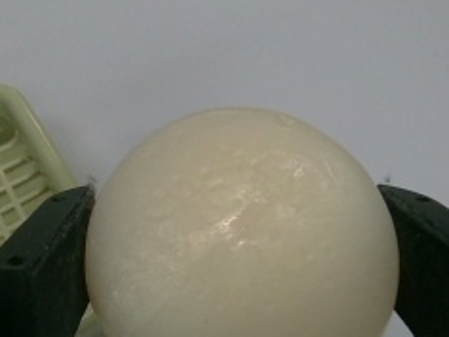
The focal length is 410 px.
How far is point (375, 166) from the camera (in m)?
0.20
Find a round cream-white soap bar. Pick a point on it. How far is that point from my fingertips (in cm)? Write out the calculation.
Where the fingertips would meet: pixel (225, 216), depth ≈ 11.4 cm
Round cream-white soap bar: pixel (242, 244), depth ≈ 7.3 cm
Forward = object depth - fingertip depth = 7.3 - 11.4 = -4.1 cm
Right of the fingertips ≈ 0.0 cm
Down from the fingertips ≈ 0.2 cm
Straight-line distance = sqrt(forward^2 + right^2 + down^2) = sqrt((-4.1)^2 + 0.0^2 + 0.2^2) = 4.1 cm
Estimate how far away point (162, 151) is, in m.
0.09
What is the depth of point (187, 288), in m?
0.07
